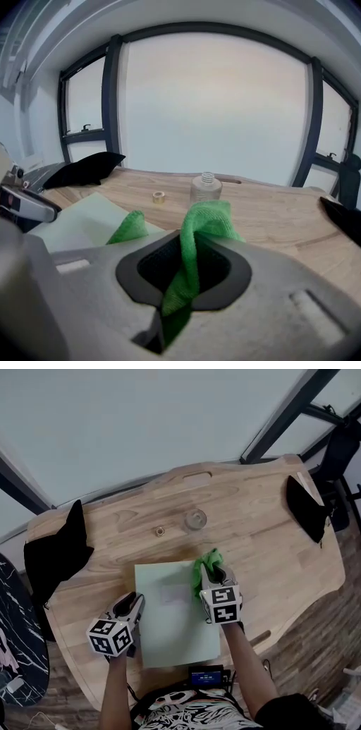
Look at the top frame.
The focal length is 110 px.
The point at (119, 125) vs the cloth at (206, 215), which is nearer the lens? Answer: The cloth at (206, 215)
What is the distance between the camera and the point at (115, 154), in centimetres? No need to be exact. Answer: ~38 centimetres
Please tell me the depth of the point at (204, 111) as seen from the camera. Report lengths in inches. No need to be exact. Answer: ~25 inches
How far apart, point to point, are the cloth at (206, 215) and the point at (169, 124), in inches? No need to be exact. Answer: ~31 inches
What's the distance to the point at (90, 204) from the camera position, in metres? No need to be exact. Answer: ~0.16 metres
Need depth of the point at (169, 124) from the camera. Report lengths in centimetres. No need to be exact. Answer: ~72 centimetres
